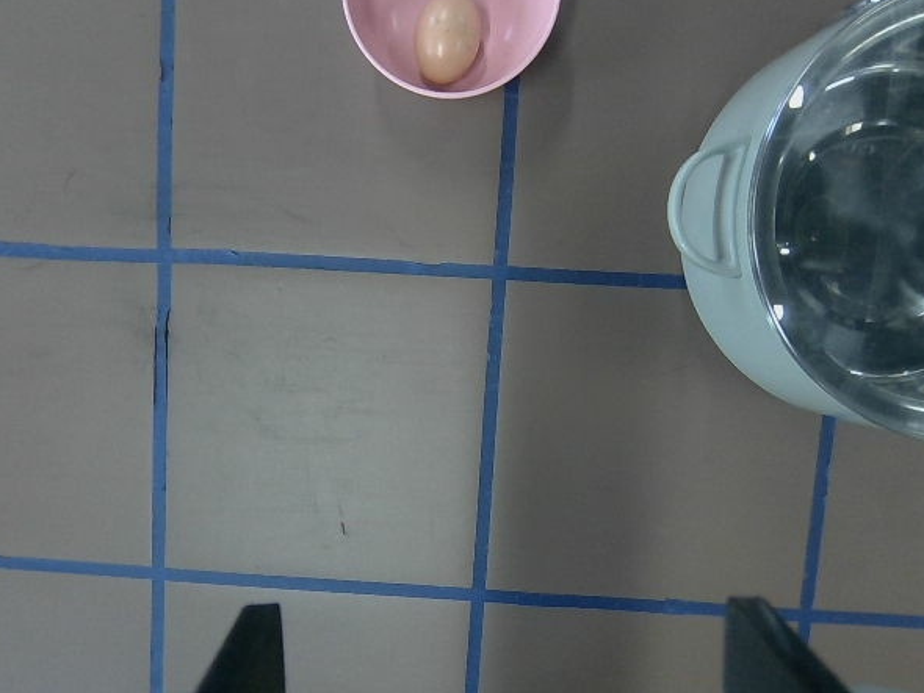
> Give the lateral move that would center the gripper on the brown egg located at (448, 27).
0.8 cm to the left
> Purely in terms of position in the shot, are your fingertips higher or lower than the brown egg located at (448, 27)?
Lower
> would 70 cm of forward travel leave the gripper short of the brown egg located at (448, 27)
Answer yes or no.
No
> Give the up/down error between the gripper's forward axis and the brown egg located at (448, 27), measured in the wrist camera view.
23.7 cm up
